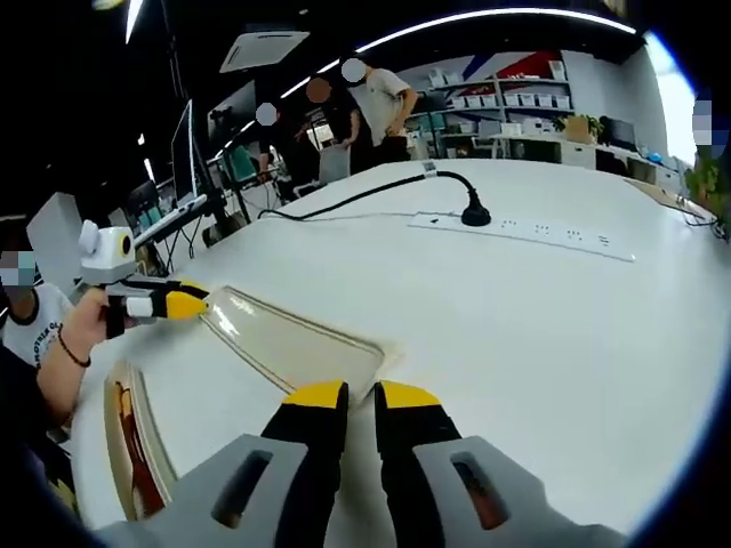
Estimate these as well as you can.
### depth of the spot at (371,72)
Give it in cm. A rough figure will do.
133 centimetres.

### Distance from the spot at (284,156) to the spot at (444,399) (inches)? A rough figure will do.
96 inches.

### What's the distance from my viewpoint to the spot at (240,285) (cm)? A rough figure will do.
28 centimetres.

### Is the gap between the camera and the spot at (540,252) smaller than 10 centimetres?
No.

